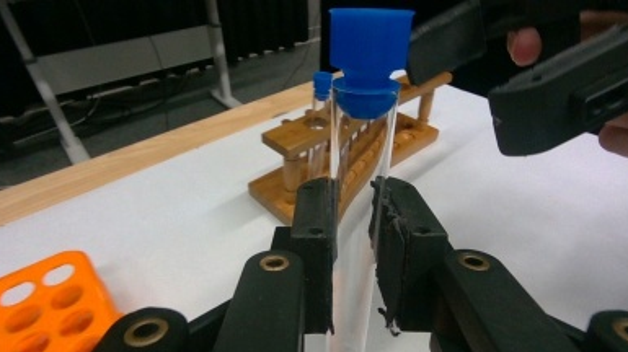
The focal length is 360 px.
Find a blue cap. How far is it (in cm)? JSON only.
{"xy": [371, 30], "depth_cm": 5.6}
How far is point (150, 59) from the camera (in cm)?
160.0
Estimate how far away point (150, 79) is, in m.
2.069
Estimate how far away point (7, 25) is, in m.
1.203
